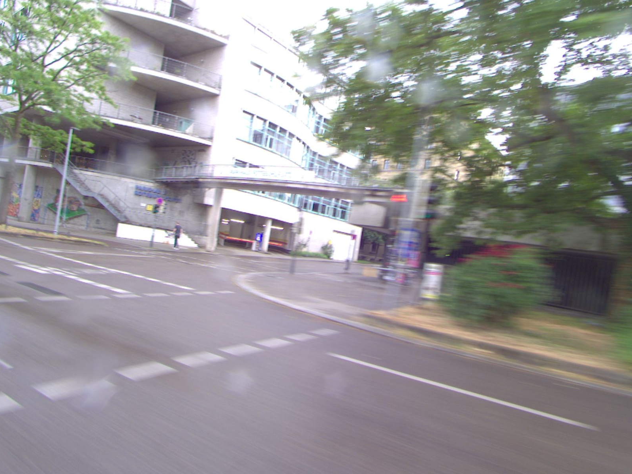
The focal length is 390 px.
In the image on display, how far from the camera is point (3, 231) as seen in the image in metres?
20.6

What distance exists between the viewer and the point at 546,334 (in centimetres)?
839

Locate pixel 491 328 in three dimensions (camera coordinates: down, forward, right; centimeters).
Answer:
(187, 818, 373)

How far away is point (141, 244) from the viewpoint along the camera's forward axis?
26.4 metres

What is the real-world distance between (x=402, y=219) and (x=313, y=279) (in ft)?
36.8

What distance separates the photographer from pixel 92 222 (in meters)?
32.3

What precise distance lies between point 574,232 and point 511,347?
43.3 feet

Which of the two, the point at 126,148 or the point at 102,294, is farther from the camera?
the point at 126,148

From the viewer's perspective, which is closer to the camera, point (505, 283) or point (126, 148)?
point (505, 283)

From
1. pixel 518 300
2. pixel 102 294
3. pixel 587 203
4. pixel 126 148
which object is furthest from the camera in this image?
pixel 126 148

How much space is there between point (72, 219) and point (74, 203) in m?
1.29

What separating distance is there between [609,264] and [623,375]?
18996 millimetres

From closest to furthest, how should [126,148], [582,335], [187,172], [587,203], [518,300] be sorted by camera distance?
[518,300] → [582,335] → [587,203] → [187,172] → [126,148]

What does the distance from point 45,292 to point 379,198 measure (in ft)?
50.4

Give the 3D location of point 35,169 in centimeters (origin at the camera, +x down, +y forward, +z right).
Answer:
(-526, 3215, -2278)

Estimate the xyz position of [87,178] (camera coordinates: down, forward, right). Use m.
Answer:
(-4.60, 32.41, -18.76)

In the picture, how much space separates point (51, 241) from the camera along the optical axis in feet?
66.3

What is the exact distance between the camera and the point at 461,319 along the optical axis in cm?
904

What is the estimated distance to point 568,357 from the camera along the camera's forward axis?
6.55 metres

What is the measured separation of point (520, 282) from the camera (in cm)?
797

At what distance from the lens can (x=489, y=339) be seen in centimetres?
744

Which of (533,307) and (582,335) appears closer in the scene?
(533,307)

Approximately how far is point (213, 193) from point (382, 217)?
16.4 m
